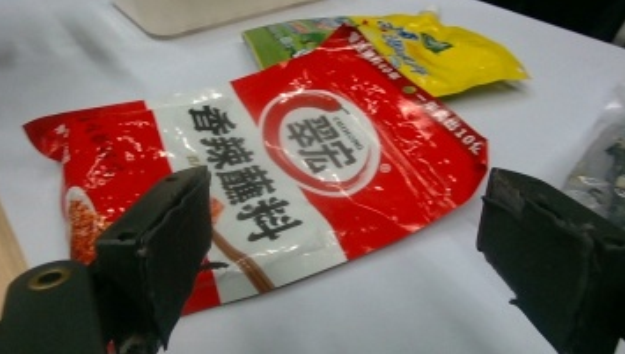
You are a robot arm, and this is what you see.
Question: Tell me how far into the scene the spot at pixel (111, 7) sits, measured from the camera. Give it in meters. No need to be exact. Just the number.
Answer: 0.38

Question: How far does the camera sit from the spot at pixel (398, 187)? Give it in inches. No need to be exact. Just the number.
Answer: 8

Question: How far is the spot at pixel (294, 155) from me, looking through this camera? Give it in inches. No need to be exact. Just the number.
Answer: 9

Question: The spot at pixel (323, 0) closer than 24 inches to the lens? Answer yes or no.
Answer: Yes

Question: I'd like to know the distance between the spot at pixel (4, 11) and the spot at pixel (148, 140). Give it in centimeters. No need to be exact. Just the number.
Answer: 30

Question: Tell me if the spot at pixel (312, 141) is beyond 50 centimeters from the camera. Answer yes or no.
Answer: No

